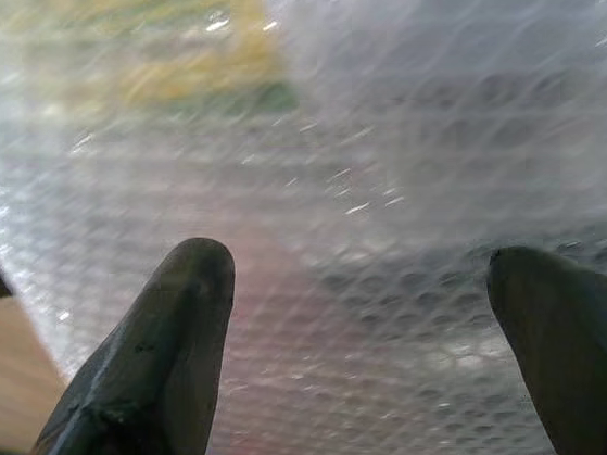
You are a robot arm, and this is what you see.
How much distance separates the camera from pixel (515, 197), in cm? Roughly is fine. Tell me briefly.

In camera coordinates, pixel (515, 197) has a depth of 10 centimetres.

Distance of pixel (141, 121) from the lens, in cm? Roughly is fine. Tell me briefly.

The camera sees pixel (141, 121) at a depth of 10 centimetres.

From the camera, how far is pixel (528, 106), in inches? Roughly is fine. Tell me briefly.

Pixel (528, 106) has a depth from the camera of 3 inches.

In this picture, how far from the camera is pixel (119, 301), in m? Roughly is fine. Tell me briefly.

The range from the camera to pixel (119, 301) is 0.15 metres.

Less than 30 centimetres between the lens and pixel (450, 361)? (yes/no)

Yes.

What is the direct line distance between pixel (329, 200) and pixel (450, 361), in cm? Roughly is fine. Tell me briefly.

Between pixel (329, 200) and pixel (450, 361), the distance is 7 centimetres.

